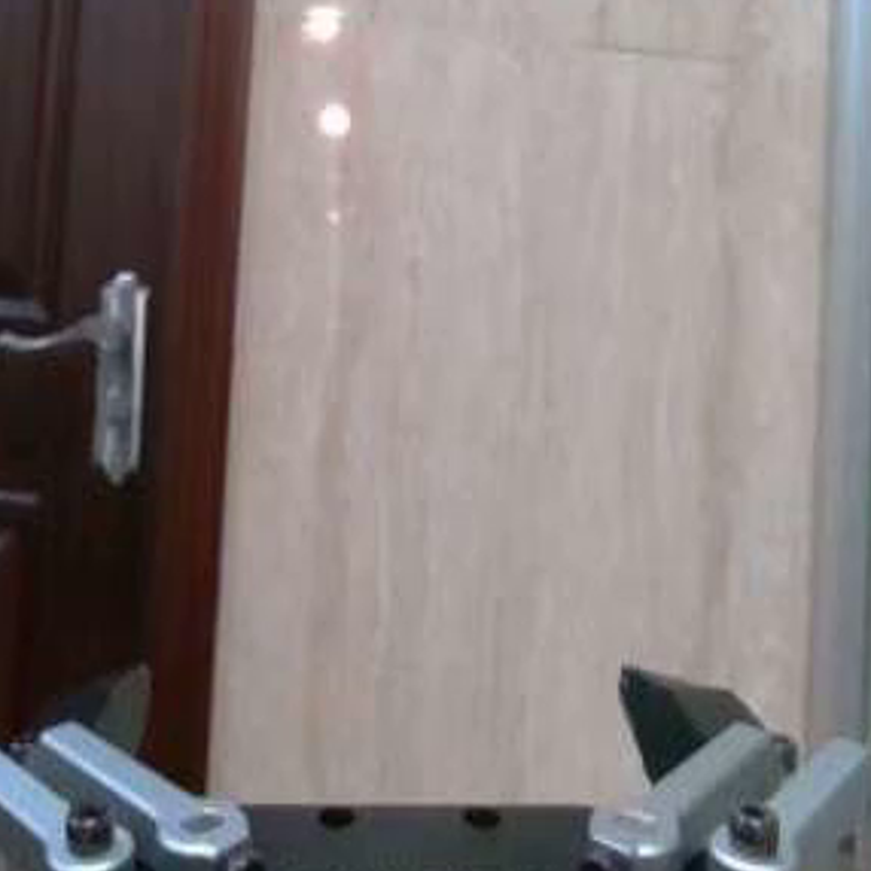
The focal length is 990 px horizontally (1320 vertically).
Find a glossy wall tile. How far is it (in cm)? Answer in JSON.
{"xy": [333, 68], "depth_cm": 88.4}
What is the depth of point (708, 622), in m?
0.853
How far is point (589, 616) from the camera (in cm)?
85.4
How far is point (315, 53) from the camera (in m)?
0.885
